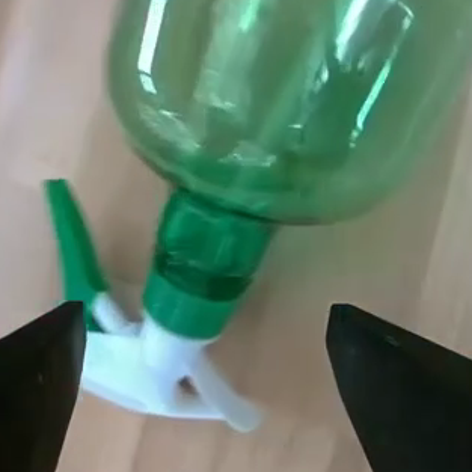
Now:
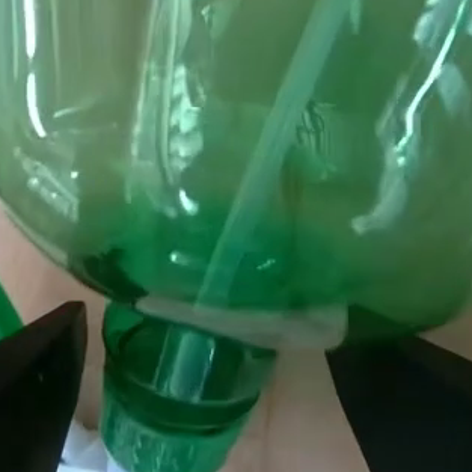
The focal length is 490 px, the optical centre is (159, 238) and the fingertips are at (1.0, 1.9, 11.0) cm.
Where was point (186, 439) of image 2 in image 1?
[203, 301]
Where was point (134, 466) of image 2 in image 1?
[164, 322]
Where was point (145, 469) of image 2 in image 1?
[171, 321]
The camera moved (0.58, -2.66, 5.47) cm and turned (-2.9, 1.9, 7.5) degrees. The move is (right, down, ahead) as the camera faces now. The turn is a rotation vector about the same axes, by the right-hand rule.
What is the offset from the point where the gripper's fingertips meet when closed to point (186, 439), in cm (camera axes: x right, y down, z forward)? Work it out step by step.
Same point in image 1: (203, 301)
Lens distortion: small
With the camera's turn undone = (203, 301) rotated by (2.9, -1.9, -7.5) degrees = (193, 271)
Parallax in y = 271 − 439 = -168 px
Pixels from centre = 271 − 238 = 33 px
Depth = (focal length × move down − pixels from centre × move ahead) ÷ parallax = (490 × (-2.66) − 33 × 5.47) ÷ (-168) = (-1303.4 − 180.51) ÷ (-168) = -1483.91 ÷ (-168) = 8.8 cm
Right of the camera = (x − centre x) × depth ÷ focal length = (186 − 159) × 8.8 ÷ 490 = 0.5 cm
Down from the camera = (y − centre y) × depth ÷ focal length = (439 − 238) × 8.8 ÷ 490 = 3.6 cm
Offset = (right, down, depth) − fingertips = (0.5, 3.6, 8.8) − (1.0, 1.9, 11.0) = (-0.5, 1.7, -2.2) cm
Between the fingers? maybe
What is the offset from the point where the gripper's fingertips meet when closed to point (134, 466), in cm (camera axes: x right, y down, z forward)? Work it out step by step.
Same point in image 1: (164, 322)
Lens distortion: small
With the camera's turn undone = (164, 322) rotated by (2.9, -1.9, -7.5) degrees = (157, 296)
Parallax in y = 296 − 466 = -170 px
Pixels from centre = 296 − 238 = 58 px
Depth = (focal length × move down − pixels from centre × move ahead) ÷ parallax = (490 × (-2.66) − 58 × 5.47) ÷ (-170) = (-1303.4 − 317.26) ÷ (-170) = -1620.66 ÷ (-170) = 9.5 cm
Right of the camera = (x − centre x) × depth ÷ focal length = (134 − 159) × 9.5 ÷ 490 = -0.5 cm
Down from the camera = (y − centre y) × depth ÷ focal length = (466 − 238) × 9.5 ÷ 490 = 4.4 cm
Offset = (right, down, depth) − fingertips = (-0.5, 4.4, 9.5) − (1.0, 1.9, 11.0) = (-1.5, 2.5, -1.5) cm
Between the fingers? no
